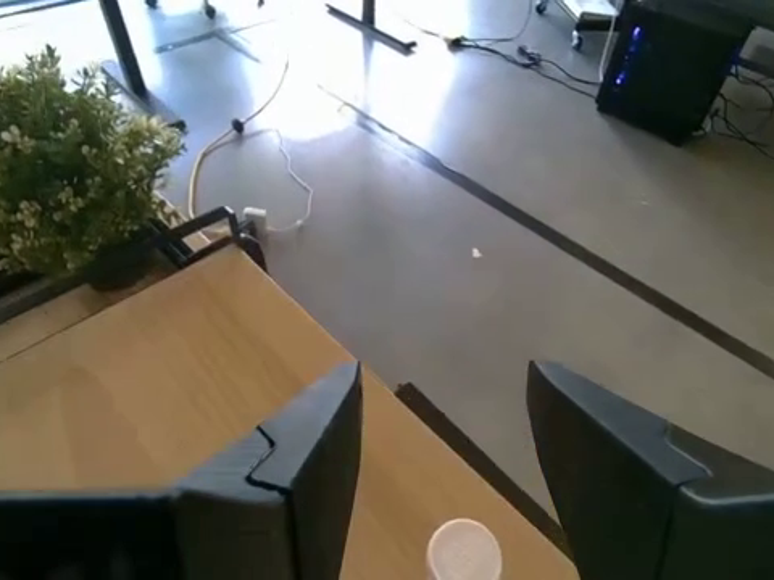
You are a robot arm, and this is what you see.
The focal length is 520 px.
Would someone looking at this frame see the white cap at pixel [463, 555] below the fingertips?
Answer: yes
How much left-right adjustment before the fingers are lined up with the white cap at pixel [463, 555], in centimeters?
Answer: right by 1
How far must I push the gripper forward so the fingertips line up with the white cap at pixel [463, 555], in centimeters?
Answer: 4
